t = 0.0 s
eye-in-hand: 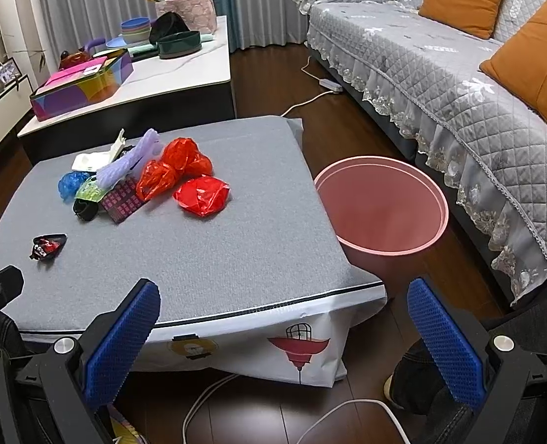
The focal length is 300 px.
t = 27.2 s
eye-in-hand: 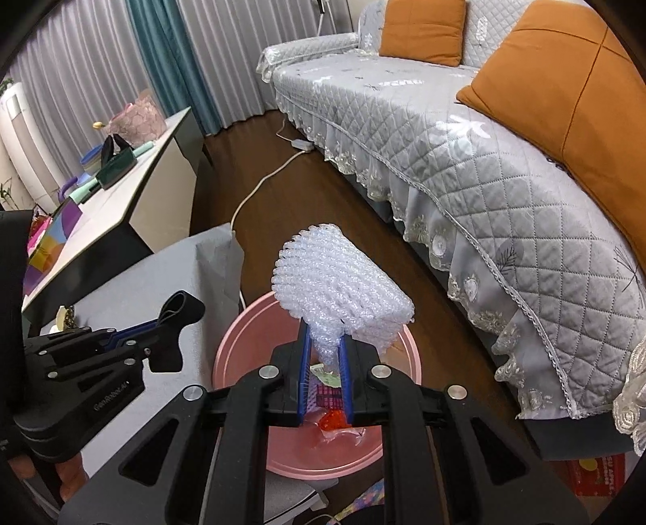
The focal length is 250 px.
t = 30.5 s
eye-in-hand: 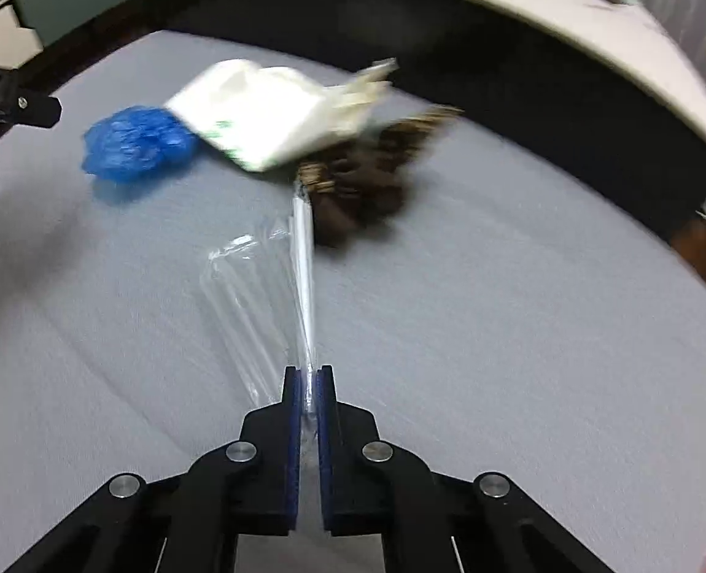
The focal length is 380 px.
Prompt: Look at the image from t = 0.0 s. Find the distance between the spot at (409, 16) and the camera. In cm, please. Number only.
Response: 118.4

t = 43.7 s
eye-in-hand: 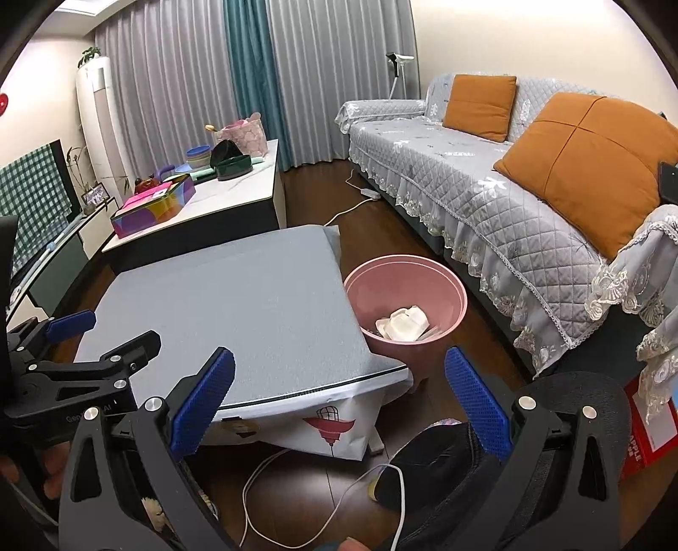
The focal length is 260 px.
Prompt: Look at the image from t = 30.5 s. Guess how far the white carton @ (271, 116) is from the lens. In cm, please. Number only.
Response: 22.2

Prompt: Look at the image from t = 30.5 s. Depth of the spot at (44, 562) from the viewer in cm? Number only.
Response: 3.4

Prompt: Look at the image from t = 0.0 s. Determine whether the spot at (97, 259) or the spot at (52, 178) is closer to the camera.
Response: spot at (97, 259)

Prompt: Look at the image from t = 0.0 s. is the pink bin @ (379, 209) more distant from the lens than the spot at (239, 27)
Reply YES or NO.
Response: NO

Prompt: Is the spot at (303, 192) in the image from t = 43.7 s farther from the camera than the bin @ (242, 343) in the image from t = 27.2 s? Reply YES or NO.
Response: YES

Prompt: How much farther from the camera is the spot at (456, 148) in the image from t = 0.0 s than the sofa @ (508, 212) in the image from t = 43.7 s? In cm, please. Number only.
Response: 13.5

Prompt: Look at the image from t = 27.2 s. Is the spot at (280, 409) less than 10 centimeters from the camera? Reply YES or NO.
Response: YES

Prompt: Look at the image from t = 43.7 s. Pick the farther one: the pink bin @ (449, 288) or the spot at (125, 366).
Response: pink bin @ (449, 288)

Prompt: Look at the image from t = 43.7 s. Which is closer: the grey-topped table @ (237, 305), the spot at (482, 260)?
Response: grey-topped table @ (237, 305)

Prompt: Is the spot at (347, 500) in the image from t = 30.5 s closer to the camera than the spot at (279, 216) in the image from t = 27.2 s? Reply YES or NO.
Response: YES

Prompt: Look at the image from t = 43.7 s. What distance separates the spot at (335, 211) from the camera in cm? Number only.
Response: 143.5

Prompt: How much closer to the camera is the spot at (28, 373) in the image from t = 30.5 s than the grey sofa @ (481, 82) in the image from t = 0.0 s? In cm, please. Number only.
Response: 37.7

